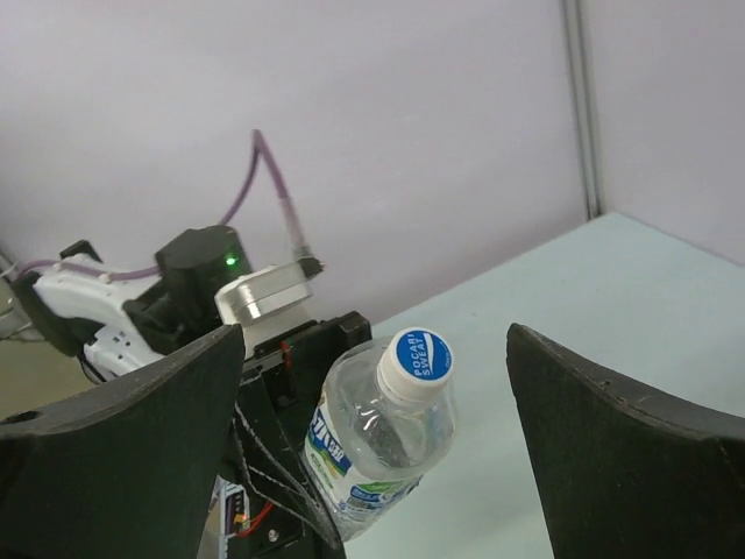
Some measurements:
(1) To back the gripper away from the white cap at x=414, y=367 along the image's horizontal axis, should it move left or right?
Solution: left
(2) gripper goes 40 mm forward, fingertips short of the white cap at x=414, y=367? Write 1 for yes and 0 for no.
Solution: 0
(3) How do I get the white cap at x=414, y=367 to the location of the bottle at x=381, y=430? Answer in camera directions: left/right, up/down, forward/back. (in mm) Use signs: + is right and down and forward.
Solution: -14, 34, 22
